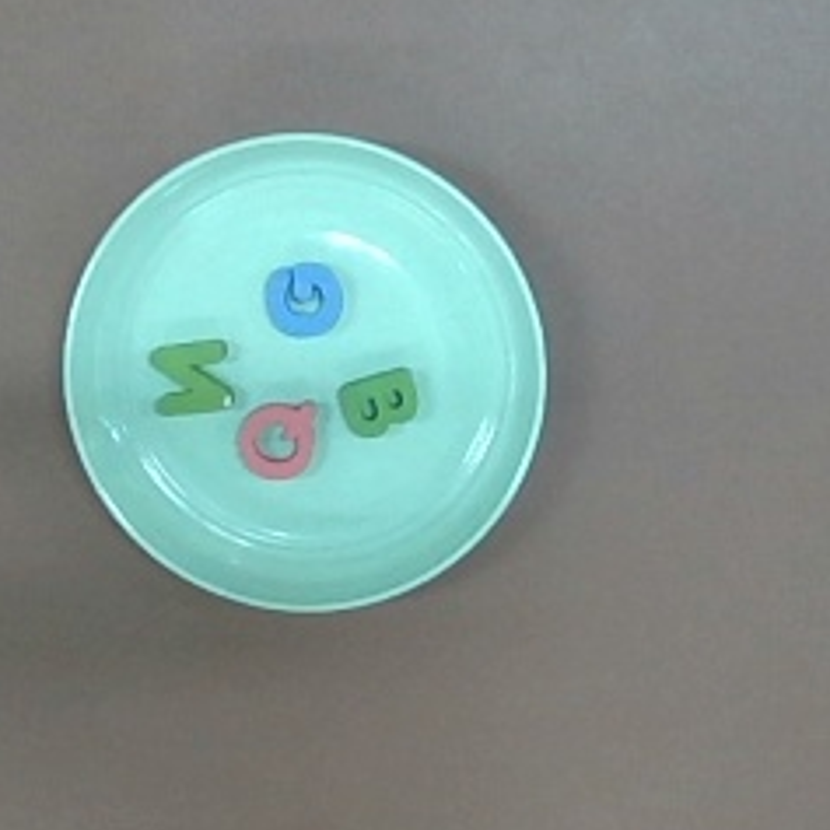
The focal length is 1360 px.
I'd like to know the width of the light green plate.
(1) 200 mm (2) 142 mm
1
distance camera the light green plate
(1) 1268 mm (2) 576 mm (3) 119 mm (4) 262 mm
2
